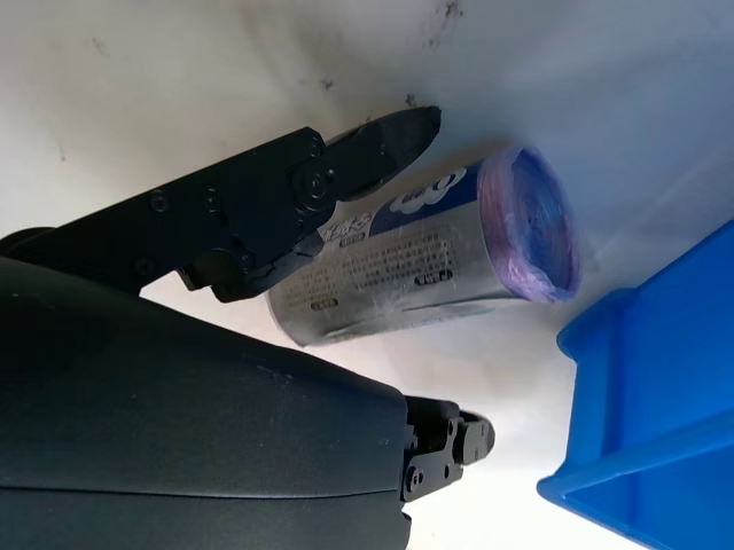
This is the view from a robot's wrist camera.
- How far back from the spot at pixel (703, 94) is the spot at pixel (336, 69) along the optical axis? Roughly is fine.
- 28 millimeters.
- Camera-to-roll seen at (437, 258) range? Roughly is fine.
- 132 millimeters.
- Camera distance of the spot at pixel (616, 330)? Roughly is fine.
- 167 millimeters.
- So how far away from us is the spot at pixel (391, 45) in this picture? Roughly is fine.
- 152 millimeters.
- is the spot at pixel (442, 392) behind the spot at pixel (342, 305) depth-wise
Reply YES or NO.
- YES.
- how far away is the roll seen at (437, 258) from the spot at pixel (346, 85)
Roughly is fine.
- 77 millimeters.
